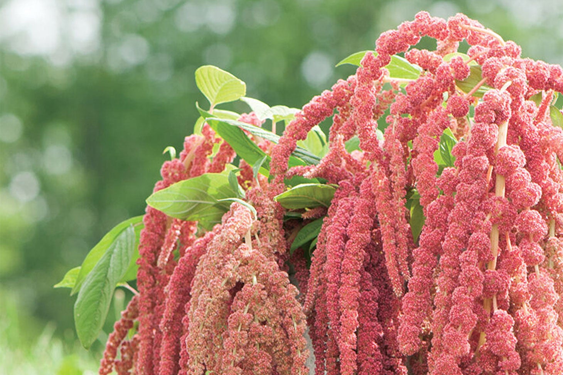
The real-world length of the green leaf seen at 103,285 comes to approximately 0.14 meters.
